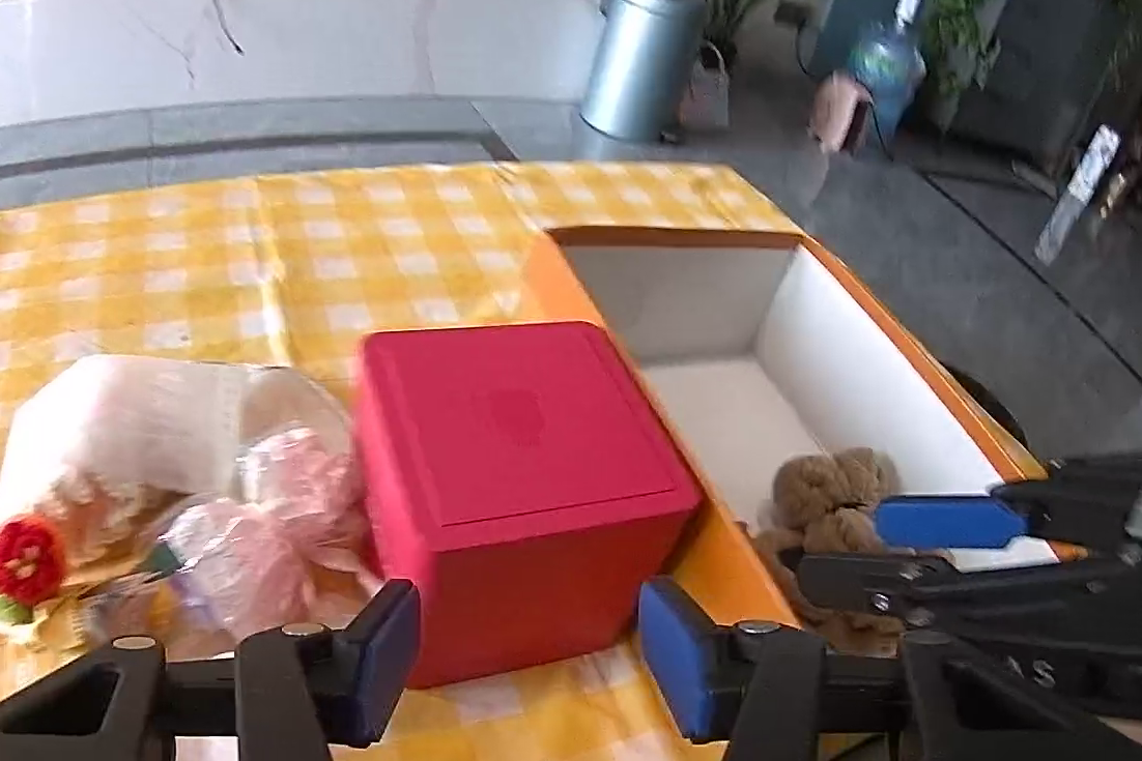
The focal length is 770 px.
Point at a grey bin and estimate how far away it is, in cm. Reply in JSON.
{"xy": [654, 22], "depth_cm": 164.3}
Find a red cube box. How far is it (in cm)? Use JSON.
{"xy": [526, 479], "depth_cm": 28.6}
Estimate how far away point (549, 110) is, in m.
1.88
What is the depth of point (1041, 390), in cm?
151.3
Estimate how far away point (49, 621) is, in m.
0.26
